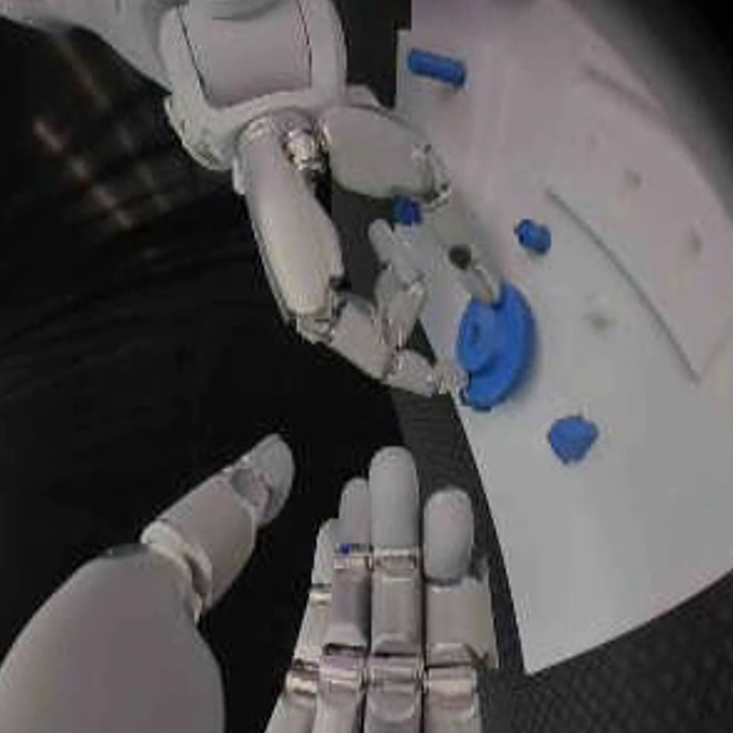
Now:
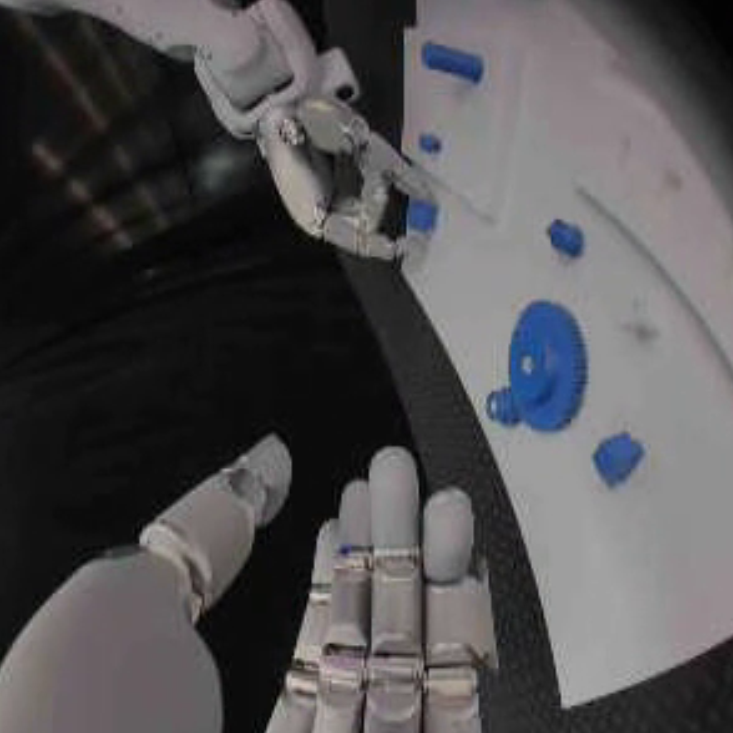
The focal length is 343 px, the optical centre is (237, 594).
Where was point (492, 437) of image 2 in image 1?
[466, 421]
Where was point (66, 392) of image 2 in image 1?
[63, 370]
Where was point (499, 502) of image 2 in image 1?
[472, 482]
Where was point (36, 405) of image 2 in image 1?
[33, 382]
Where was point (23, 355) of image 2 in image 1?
[21, 332]
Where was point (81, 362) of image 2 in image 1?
[79, 341]
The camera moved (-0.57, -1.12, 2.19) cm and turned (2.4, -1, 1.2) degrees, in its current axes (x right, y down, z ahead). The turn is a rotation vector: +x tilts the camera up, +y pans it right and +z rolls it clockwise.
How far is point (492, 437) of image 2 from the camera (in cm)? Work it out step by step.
In image 1: (466, 421)
Lens distortion: too large to triangulate
Estimated depth ≈ 20.0 cm
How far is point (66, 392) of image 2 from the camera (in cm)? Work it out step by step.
In image 1: (63, 370)
Lens distortion: too large to triangulate
Estimated depth ≈ 118.4 cm
